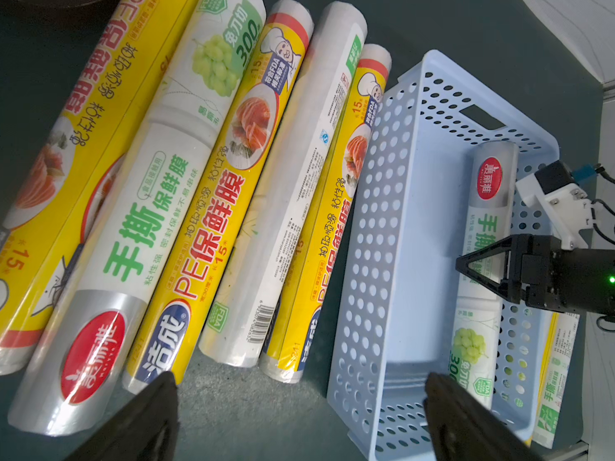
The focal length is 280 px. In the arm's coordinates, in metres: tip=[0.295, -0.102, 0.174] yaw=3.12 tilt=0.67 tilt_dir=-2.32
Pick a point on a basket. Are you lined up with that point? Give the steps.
Basket: at (405, 337)
Spot straight below the gripper: (222, 305)
Offset right in the picture ≈ 0.228 m
Offset up in the picture ≈ -0.068 m
Picture right, in the arm's axes = (cos(yaw), sin(yaw)) = (cos(3.12), sin(3.12)) = (-1.000, 0.022)
Picture up, in the arm's axes = (-sin(yaw), cos(yaw)) = (-0.022, -1.000)
Move = offset right × picture right + offset up × picture up = 0.228 × (-1.000, 0.022) + (-0.068) × (-0.022, -1.000) = (-0.227, 0.073) m
Goal = tip + move = (0.295, -0.102) + (-0.227, 0.073) = (0.068, -0.029) m
Length of the move = √((-0.227)² + 0.073²) = 0.238 m
Lined up (within 0.02 m)? 0.238 ≥ 0.02, so no
